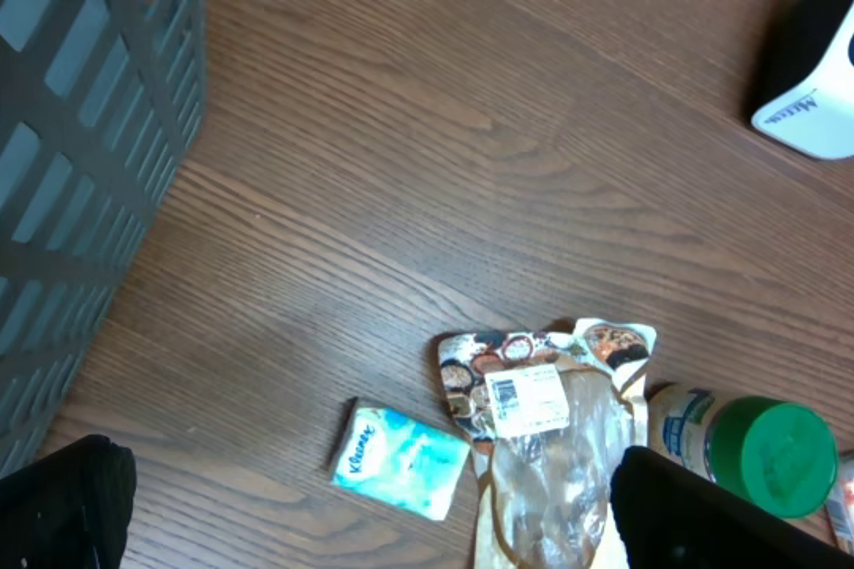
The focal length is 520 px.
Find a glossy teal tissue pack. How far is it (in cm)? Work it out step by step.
Pixel: (399, 459)
Edges: (343, 440), (455, 480)
Size in pixels = sqrt((455 - 343)**2 + (480 - 440)**2) = 119 px
Real size ~ 7.4 cm
Depth = focal length * real size / size in pixels = 520 * 7.4 / 119 = 32.3 cm
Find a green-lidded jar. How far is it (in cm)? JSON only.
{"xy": [753, 441], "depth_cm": 28.8}
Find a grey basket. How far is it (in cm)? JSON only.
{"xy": [34, 95], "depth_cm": 12.2}
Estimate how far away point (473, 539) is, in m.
0.344
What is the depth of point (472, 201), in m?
0.359
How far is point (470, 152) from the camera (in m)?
0.361
